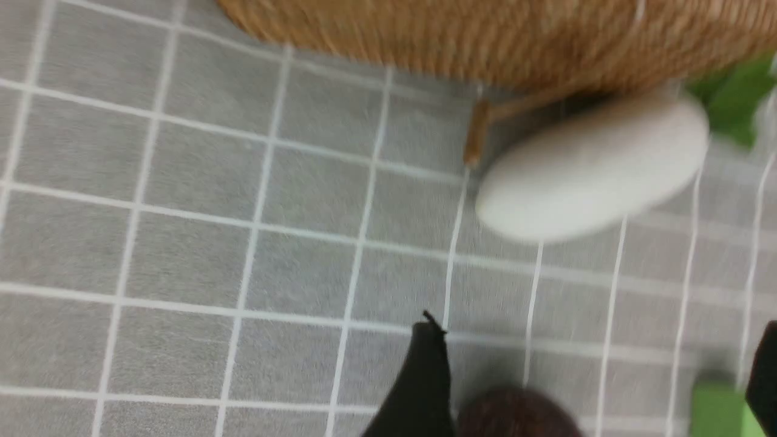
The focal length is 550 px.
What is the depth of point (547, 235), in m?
0.260
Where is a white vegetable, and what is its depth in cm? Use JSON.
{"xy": [616, 159], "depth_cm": 24.4}
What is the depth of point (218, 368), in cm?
24.1
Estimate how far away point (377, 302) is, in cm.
26.3
